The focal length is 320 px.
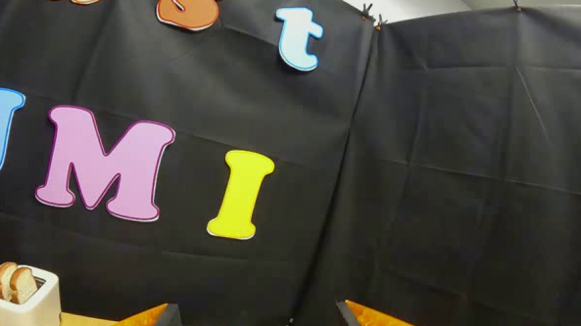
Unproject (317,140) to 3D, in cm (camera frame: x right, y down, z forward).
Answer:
(9.3, -8.6, 105.8)

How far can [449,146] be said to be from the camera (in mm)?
856

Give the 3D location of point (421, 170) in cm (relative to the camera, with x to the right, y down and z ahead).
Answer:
(39.9, 2.6, 89.9)

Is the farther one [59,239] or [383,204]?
[383,204]

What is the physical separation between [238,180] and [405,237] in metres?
0.53

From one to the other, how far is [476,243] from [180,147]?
2.813 ft

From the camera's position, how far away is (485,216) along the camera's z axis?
712mm

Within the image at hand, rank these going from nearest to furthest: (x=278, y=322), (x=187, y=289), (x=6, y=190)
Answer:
(x=6, y=190) → (x=187, y=289) → (x=278, y=322)

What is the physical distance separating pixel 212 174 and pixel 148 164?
185 mm

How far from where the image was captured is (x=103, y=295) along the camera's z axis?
728mm

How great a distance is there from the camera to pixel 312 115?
3.430 feet

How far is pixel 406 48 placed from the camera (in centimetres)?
107.5

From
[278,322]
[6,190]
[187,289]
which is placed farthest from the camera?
[278,322]

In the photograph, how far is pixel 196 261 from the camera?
869 mm

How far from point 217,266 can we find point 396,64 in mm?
1014

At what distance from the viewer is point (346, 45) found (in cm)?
114.0

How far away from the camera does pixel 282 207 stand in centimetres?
100.0

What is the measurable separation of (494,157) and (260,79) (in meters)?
0.74

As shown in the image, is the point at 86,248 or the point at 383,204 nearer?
the point at 86,248

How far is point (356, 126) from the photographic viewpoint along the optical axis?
3.698 ft

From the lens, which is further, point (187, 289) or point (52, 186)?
point (187, 289)

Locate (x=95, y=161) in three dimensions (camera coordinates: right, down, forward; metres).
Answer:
(-0.516, -0.007, 0.726)

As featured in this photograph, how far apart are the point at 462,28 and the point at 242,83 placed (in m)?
0.82
